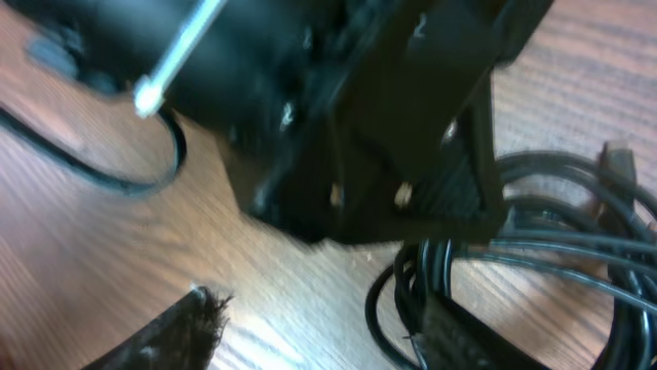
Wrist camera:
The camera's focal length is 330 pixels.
Tell me the distance between the camera and the point at (146, 212). (Unit: centimeters) -> 26.0 centimetres
Tell me the distance between the camera and the point at (235, 273). (Unit: centimeters) -> 23.3 centimetres
Tell me the distance between the camera and the point at (151, 122). (Unit: centimeters) -> 26.6 centimetres
Tell me the distance between the camera and the point at (420, 195). (Unit: centimeters) -> 10.0 centimetres
Tell me the distance between the camera and the point at (139, 138). (Unit: centimeters) -> 26.8 centimetres
Tell me the distance between the camera and the point at (71, 107). (Unit: centimeters) -> 29.4 centimetres
